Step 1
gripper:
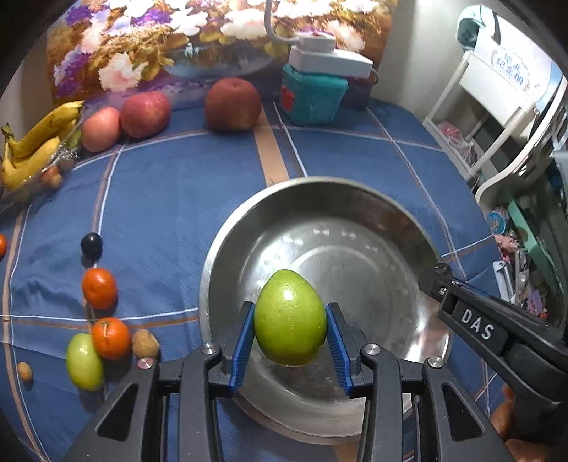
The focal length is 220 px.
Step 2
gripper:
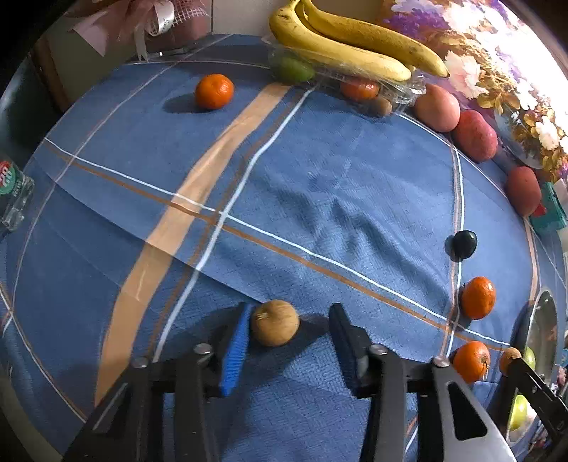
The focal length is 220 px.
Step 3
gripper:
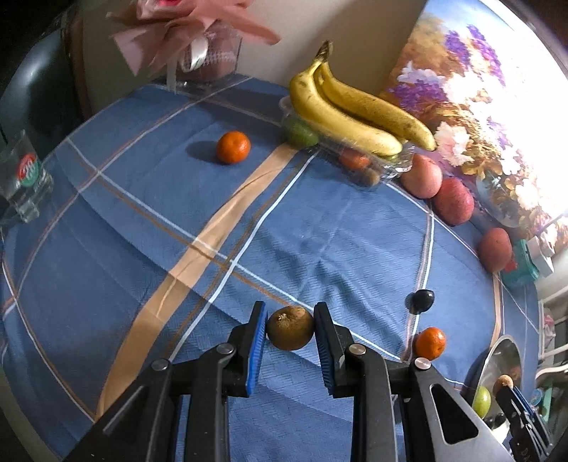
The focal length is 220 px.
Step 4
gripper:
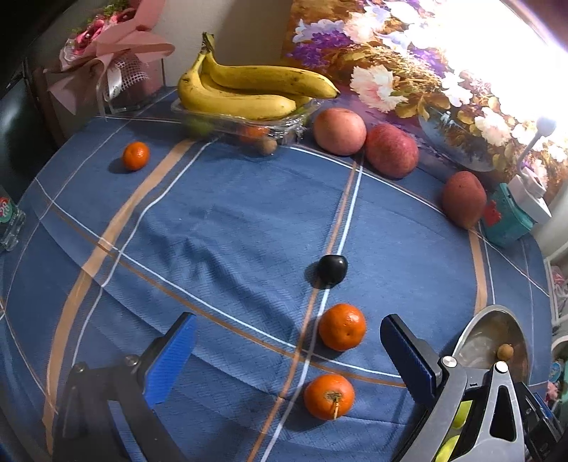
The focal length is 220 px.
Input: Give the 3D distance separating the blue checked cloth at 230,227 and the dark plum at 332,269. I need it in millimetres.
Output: 101 mm
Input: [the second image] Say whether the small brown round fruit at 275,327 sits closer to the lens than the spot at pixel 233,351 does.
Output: No
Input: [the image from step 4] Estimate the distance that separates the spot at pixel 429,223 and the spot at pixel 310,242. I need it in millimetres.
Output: 165 mm
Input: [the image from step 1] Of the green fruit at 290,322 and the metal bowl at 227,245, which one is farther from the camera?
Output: The metal bowl
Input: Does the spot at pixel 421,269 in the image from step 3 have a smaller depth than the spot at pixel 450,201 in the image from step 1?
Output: Yes
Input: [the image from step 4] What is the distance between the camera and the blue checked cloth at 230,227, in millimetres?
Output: 201 mm
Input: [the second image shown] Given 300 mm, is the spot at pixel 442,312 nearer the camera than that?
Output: Yes
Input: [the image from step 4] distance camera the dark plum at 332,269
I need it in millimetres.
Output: 178 mm
